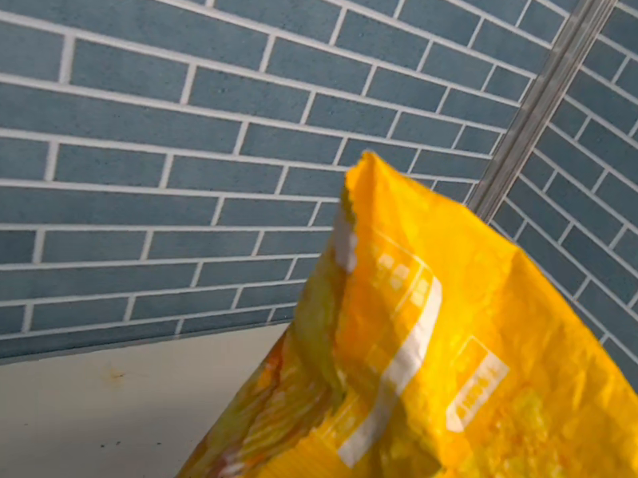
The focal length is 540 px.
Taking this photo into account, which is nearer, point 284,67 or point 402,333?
point 402,333

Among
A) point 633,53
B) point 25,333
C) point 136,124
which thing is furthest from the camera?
point 633,53

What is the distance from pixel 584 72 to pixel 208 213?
20.71 inches

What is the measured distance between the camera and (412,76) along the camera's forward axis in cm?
60.7

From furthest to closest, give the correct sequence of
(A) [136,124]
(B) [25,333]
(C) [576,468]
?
1. (B) [25,333]
2. (A) [136,124]
3. (C) [576,468]

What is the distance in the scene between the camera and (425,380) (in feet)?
0.334

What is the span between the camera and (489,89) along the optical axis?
2.271 ft

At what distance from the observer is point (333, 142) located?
1.992 ft

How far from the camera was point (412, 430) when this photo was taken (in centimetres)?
9.8

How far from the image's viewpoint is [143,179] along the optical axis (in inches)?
20.55

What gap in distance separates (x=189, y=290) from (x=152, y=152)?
0.180 meters

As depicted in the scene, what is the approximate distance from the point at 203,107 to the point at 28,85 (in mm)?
131

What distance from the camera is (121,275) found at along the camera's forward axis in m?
0.578

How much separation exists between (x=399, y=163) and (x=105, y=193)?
1.127ft

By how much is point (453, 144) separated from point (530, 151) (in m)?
0.139

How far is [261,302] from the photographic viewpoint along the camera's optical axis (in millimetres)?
715

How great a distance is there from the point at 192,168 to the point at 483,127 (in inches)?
16.07

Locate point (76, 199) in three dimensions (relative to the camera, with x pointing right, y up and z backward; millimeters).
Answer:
(-205, 31, -504)

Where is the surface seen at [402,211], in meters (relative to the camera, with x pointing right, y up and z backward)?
(0.018, 0.005, -0.112)

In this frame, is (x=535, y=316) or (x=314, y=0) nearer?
(x=535, y=316)

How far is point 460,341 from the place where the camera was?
0.109 meters

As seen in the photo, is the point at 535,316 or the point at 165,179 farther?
the point at 165,179

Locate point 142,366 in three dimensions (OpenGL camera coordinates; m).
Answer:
(-0.178, -0.126, -0.592)
